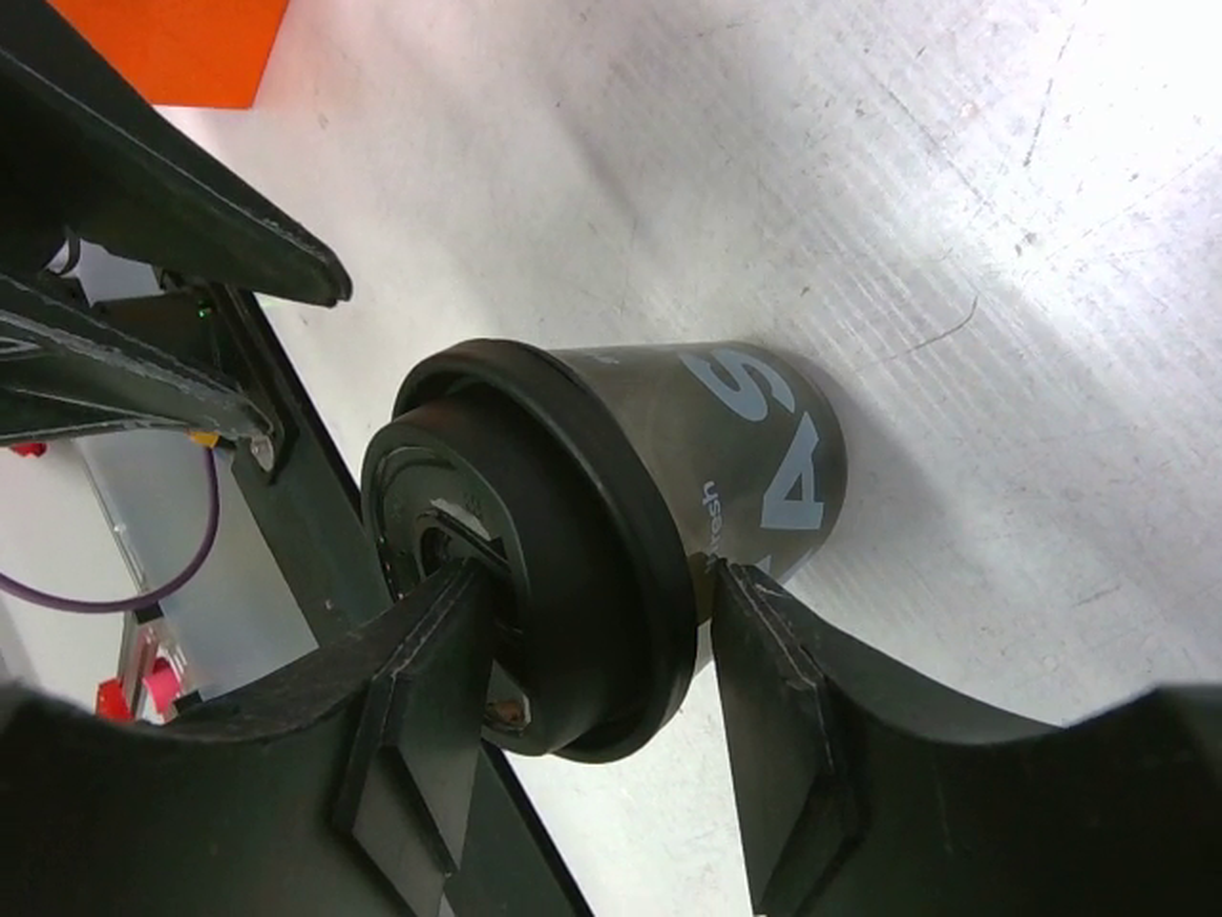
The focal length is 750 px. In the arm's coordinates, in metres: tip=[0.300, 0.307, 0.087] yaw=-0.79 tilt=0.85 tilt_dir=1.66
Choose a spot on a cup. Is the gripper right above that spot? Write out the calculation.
Cup: at (755, 459)
Going straight down, the gripper lands at: (801, 440)
Gap right in the image ≈ 0.017 m, ignoring height (the point only appears left of the landing spot because of the viewpoint)
Gap up in the image ≈ 0.014 m, ignoring height (the point only appears below the landing spot because of the viewpoint)
Image right, in the arm's axes = (cos(yaw), sin(yaw)) = (cos(-0.79), sin(-0.79)) = (0.704, -0.710)
Image up, in the arm's axes = (-sin(yaw), cos(yaw)) = (0.710, 0.704)
Move = gap right × image right + gap up × image up = 0.017 × (0.704, -0.710) + 0.014 × (0.710, 0.704) = (0.022, -0.002) m
Goal = tip + move = (0.300, 0.307) + (0.022, -0.002) = (0.322, 0.305) m
Distance to move = √(0.022² + (-0.002)²) = 0.022 m
Lined up (within 0.02 m)? 0.022 ≥ 0.02, so no
